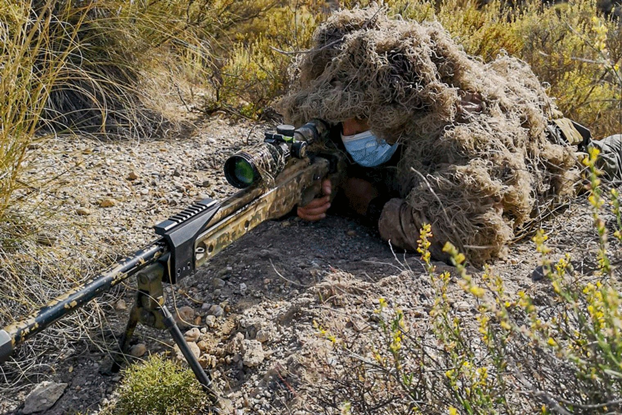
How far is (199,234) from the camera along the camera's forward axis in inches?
95.3

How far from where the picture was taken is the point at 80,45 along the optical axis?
377cm

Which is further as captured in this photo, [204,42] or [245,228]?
[204,42]

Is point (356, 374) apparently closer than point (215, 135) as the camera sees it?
Yes

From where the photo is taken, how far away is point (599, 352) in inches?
64.4

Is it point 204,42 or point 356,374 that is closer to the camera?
point 356,374

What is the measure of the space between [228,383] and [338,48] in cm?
187

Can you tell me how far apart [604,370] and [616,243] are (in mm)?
2267

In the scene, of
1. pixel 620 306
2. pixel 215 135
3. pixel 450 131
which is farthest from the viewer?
pixel 215 135

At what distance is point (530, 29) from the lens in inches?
243

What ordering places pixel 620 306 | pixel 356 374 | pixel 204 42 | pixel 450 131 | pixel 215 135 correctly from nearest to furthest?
pixel 620 306, pixel 356 374, pixel 450 131, pixel 215 135, pixel 204 42

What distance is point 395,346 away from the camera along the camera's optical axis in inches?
66.7

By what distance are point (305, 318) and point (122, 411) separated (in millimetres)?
844

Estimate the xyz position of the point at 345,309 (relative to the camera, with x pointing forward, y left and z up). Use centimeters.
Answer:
(273, -16, -45)

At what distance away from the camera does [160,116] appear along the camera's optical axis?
4.75m

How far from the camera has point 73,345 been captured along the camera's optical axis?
2799mm

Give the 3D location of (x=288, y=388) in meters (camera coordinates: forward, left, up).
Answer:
(2.37, 0.09, -0.70)

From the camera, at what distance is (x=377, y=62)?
10.2ft

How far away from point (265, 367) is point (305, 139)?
121 cm

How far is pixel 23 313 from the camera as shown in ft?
8.86

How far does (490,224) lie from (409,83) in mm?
829

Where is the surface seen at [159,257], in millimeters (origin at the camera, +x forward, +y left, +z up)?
(2268, 560, -185)

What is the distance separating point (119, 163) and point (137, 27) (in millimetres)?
1260
